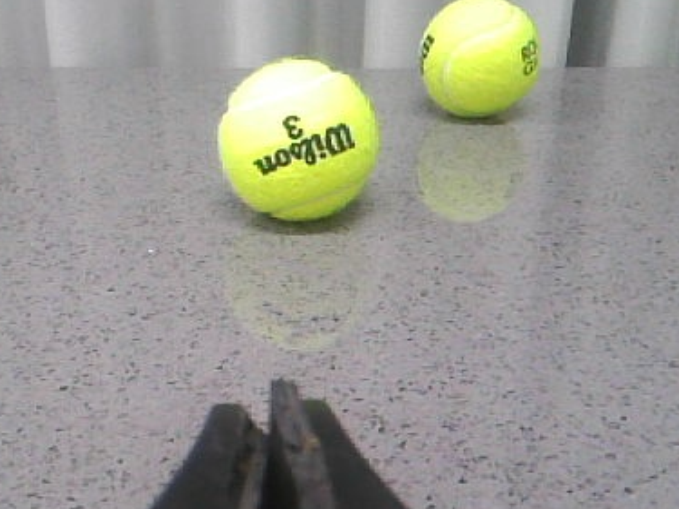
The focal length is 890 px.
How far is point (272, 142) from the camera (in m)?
0.350
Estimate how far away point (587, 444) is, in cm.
24.1
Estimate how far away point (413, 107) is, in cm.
53.7
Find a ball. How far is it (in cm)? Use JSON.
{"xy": [296, 127], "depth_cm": 34.9}
